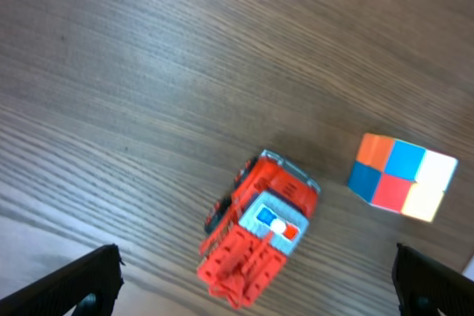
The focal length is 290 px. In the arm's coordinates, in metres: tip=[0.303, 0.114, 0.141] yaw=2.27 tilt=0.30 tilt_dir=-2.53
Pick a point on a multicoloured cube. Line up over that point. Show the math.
Multicoloured cube: pixel (401, 172)
Going straight down, the gripper lands at: (253, 182)
Error right in the image: about 0.104 m
Error up in the image: about 0.008 m
Image right, in the arm's axes = (cos(yaw), sin(yaw)) = (cos(2.27), sin(2.27)) = (-0.644, 0.765)
Image up, in the arm's axes = (-sin(yaw), cos(yaw)) = (-0.765, -0.644)
Move = error right * image right + error up * image up = 0.104 * (-0.644, 0.765) + 0.008 * (-0.765, -0.644) = (-0.073, 0.074) m
Target = tip + move = (0.303, 0.114) + (-0.073, 0.074) = (0.230, 0.188) m
Length of the move = sqrt((-0.073)^2 + 0.074^2) = 0.104 m
Already lined up (within 0.02 m)? 0.104 >= 0.02, so no
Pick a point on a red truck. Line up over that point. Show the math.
Red truck: pixel (256, 222)
Going straight down, the gripper lands at: (253, 182)
Error right in the image: about 0.002 m
Error up in the image: about -0.020 m
Image right, in the arm's axes = (cos(yaw), sin(yaw)) = (cos(2.27), sin(2.27)) = (-0.644, 0.765)
Image up, in the arm's axes = (-sin(yaw), cos(yaw)) = (-0.765, -0.644)
Move = error right * image right + error up * image up = 0.002 * (-0.644, 0.765) + (-0.020) * (-0.765, -0.644) = (0.014, 0.014) m
Target = tip + move = (0.303, 0.114) + (0.014, 0.014) = (0.317, 0.128) m
Length of the move = sqrt(0.014^2 + 0.014^2) = 0.01980 m
Already lined up (within 0.02 m)? 0.01980 < 0.02, so yes
